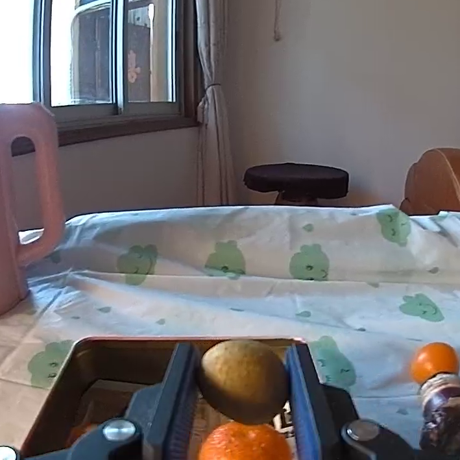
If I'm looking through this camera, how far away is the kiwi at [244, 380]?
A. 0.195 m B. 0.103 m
B
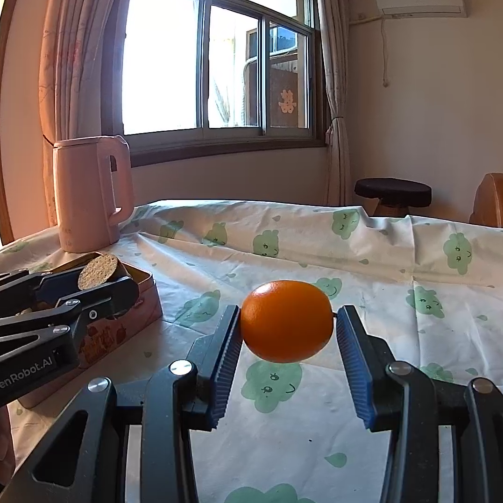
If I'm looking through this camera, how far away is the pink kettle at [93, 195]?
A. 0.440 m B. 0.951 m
A
